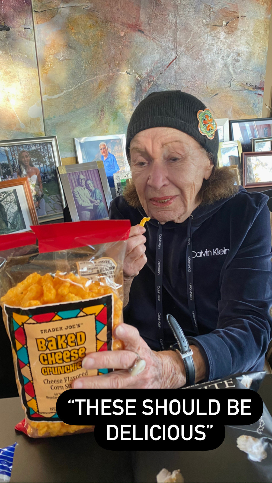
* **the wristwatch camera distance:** 60.3 cm
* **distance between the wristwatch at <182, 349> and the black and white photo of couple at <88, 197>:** 60.8 cm
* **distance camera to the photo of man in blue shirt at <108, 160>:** 136.8 cm
